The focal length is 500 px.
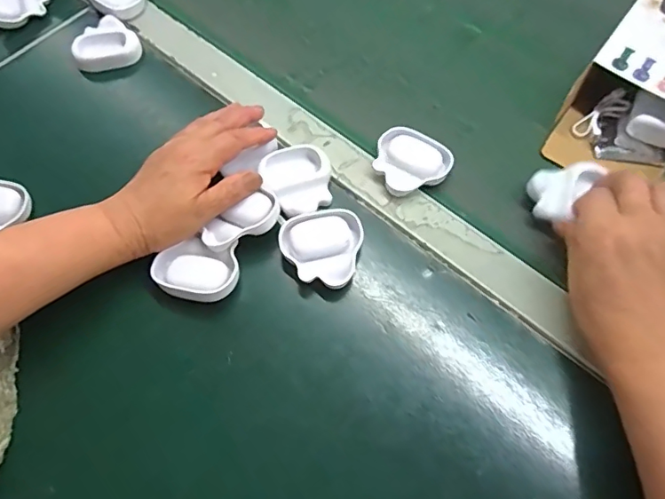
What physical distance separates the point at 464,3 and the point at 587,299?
1.110ft

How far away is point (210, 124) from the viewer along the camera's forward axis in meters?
0.40

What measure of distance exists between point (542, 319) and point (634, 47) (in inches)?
9.69

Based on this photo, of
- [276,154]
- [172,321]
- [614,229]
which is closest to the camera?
[614,229]

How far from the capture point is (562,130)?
444 mm

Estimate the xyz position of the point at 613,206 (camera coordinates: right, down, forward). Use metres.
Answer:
(0.185, -0.028, 0.331)

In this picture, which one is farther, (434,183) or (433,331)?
(434,183)

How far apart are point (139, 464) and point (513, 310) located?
283 mm

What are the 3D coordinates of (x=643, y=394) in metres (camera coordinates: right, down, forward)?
(0.183, 0.086, 0.299)

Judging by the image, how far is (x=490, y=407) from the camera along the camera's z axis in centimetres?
34.2

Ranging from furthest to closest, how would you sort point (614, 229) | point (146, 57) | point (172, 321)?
point (146, 57), point (172, 321), point (614, 229)

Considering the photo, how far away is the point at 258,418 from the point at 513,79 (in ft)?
1.24

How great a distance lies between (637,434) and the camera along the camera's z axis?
299 mm

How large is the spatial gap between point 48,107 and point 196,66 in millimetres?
143

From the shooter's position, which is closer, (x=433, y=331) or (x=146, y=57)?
(x=433, y=331)

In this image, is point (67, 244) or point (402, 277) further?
point (402, 277)

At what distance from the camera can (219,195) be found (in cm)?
37.1

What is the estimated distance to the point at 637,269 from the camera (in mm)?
309

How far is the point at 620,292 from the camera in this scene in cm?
31.2

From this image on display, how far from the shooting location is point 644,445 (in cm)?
29.5

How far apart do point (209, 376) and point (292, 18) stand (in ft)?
1.23

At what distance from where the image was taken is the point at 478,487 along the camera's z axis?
323 millimetres

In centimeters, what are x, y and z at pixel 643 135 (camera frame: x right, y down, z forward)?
(26.4, -9.7, 42.9)
